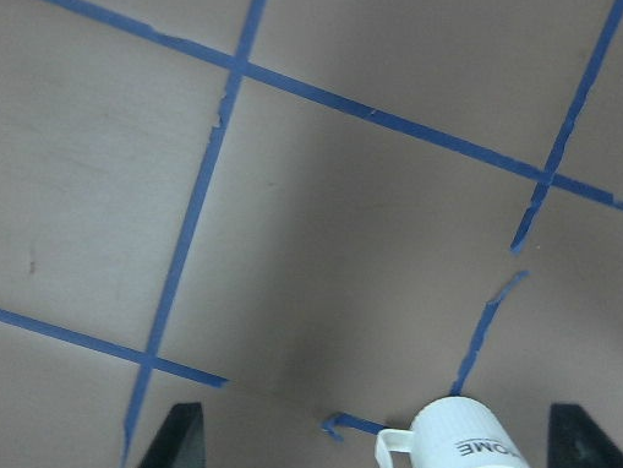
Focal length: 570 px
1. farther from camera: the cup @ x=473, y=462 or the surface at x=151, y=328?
surface at x=151, y=328
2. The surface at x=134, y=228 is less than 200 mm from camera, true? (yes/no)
no
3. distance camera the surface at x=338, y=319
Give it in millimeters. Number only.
454
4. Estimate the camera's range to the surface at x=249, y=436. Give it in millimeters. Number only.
480
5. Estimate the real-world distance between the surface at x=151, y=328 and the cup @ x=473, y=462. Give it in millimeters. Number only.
252
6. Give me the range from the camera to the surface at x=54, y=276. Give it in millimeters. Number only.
437
